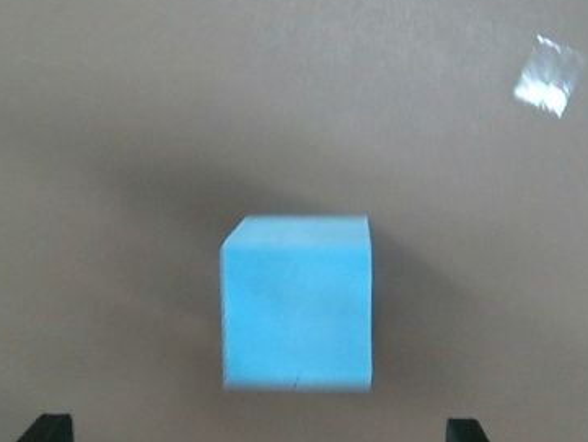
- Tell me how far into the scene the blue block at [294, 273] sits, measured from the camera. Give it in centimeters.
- 26.0 cm
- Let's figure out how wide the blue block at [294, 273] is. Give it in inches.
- 2.4 in
